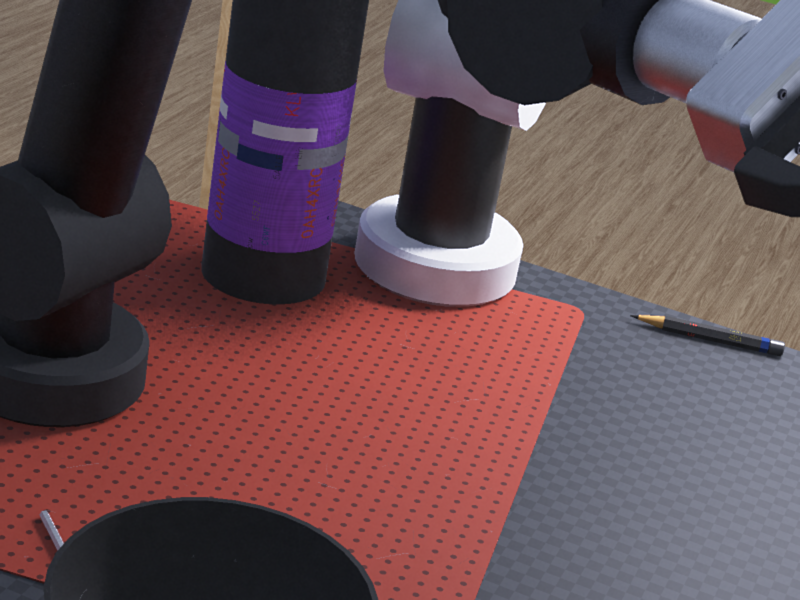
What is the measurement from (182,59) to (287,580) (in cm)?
346.7

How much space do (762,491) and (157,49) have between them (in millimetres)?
460

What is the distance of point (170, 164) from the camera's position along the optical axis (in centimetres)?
366.5

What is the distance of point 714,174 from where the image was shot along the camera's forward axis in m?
4.10

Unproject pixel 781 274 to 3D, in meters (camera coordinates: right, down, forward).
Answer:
(0.806, -0.054, 3.661)

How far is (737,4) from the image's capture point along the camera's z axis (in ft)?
17.70

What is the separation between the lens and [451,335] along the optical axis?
1.18 meters

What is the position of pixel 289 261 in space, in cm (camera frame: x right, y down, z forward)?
(-7.5, -2.6, 117.1)

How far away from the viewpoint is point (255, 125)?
3.692 ft

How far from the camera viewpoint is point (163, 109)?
3.92 meters

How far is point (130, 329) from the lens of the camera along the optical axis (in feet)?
3.45

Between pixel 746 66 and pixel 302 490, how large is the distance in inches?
14.70

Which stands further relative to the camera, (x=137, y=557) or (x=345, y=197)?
(x=345, y=197)

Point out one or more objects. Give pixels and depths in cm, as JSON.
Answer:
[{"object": "pencil", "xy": [714, 334], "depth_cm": 123.5}]

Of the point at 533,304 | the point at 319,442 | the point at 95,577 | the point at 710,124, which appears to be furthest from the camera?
the point at 533,304

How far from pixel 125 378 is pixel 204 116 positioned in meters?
2.96

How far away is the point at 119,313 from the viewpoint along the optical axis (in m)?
1.07

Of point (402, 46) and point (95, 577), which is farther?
point (402, 46)
